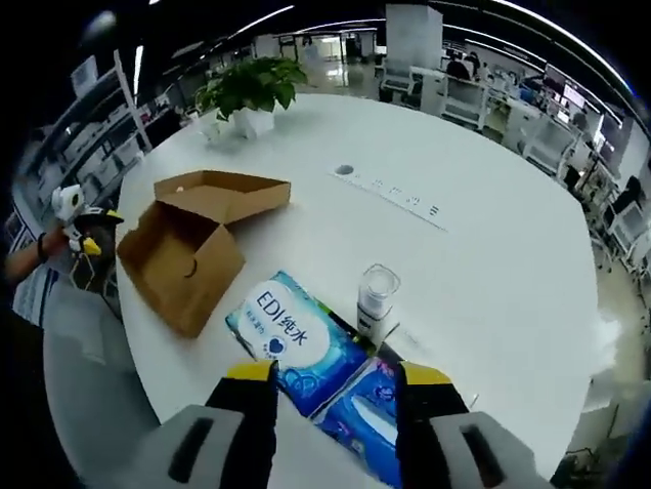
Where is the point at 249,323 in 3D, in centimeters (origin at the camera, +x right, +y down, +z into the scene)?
(-8.1, 8.1, 20.6)

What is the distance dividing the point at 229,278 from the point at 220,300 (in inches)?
1.52

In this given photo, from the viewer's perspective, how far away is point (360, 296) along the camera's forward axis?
180 mm

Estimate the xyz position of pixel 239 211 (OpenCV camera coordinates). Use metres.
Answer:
(-0.122, -0.048, 0.287)

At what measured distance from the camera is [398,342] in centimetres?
18.0

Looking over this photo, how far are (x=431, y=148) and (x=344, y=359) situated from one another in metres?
0.581

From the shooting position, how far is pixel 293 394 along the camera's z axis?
0.164 m

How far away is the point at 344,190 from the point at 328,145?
22.1 centimetres

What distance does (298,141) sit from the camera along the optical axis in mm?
596

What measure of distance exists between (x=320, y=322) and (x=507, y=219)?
42.7 cm

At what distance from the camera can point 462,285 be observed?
0.874 feet

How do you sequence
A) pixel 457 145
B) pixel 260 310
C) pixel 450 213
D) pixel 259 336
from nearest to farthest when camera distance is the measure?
pixel 259 336, pixel 260 310, pixel 450 213, pixel 457 145

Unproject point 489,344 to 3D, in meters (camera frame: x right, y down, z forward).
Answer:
(0.219, 0.130, 0.204)

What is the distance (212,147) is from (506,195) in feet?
3.236

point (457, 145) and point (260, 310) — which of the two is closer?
point (260, 310)

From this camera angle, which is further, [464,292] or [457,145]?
[457,145]

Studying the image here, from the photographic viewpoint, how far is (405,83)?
2.255 metres

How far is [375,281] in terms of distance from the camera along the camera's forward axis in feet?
0.535

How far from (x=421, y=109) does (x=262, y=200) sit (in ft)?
10.063

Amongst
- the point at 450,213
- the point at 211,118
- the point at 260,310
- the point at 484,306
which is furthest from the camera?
the point at 211,118

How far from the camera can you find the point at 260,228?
384 millimetres

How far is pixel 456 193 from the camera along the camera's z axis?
1.279 ft

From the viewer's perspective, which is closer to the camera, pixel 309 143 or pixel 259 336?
pixel 259 336
